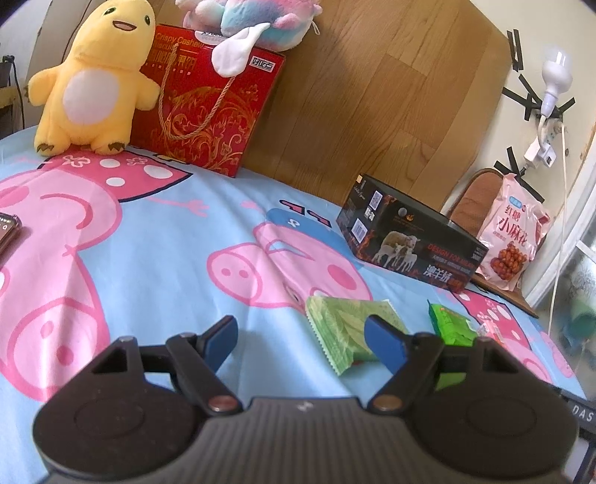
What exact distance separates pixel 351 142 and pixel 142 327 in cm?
44.9

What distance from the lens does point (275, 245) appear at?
26.0 centimetres

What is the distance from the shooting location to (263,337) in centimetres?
16.2

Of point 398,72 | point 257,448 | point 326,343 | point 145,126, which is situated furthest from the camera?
point 398,72

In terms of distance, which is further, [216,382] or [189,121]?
[189,121]

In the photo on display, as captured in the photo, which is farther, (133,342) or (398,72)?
(398,72)

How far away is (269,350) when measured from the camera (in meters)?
0.156

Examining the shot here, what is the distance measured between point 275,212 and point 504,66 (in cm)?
56.6

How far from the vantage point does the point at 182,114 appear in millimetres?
319

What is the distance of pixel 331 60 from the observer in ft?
1.271

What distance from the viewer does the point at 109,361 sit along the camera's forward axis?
2.80 inches

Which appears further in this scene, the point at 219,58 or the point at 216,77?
the point at 216,77

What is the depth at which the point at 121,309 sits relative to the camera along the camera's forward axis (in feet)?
0.426

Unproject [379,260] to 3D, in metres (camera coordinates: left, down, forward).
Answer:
(-0.088, 0.006, 0.320)

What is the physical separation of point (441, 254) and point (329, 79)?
33.8 cm

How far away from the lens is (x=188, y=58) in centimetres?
27.7

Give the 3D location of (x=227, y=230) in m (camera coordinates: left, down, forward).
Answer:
(0.070, -0.023, 0.241)

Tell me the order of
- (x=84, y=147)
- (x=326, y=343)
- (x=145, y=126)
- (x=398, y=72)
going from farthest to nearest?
1. (x=398, y=72)
2. (x=145, y=126)
3. (x=84, y=147)
4. (x=326, y=343)

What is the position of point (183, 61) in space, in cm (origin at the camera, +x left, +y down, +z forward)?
(16.3, -26.1, 27.8)

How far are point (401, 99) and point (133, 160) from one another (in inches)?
17.25

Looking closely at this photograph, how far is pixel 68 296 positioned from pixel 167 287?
0.066 m

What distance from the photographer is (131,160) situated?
28.2cm

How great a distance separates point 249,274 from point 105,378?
0.149 m
